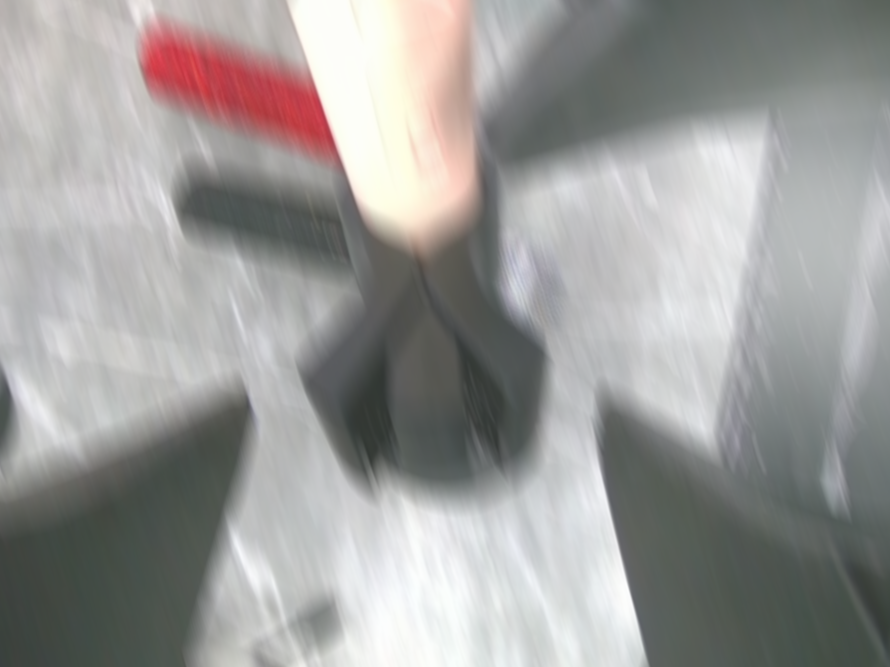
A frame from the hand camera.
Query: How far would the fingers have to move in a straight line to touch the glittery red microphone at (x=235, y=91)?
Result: 11.7 inches
